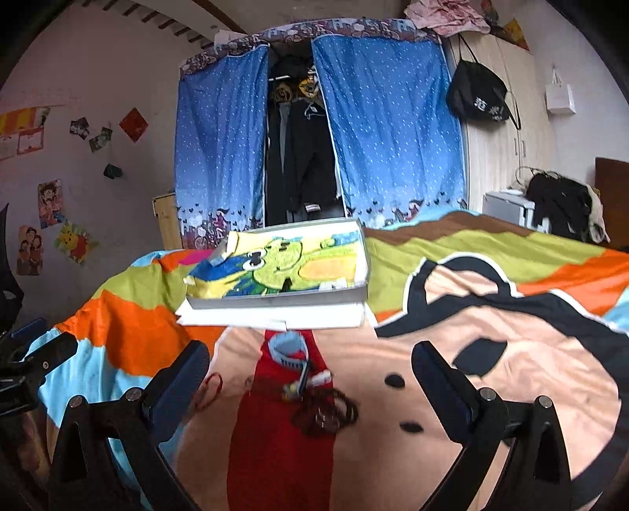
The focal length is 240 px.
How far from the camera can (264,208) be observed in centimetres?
125.7

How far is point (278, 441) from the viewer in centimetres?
20.9

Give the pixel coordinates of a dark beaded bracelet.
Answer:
(328,413)

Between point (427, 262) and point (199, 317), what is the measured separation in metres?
0.467

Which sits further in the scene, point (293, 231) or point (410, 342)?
point (293, 231)

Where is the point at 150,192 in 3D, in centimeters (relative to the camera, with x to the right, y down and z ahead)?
(-174.5, -89.4, 210.4)

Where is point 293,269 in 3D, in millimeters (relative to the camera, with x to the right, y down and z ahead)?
(-35, -10, 492)

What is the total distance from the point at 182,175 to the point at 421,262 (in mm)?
1392

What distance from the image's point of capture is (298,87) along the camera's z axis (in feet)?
3.332

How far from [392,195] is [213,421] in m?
1.162

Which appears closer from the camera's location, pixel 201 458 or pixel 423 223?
pixel 201 458

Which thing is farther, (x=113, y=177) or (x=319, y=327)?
(x=113, y=177)

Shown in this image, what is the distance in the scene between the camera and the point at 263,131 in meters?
1.069

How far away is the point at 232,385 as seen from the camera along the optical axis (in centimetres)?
30.7

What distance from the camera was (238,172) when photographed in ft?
3.847

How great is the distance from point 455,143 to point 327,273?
1.030 meters

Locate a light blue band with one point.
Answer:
[289,348]

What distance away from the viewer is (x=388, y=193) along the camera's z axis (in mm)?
1108

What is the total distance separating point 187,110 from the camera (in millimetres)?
1088
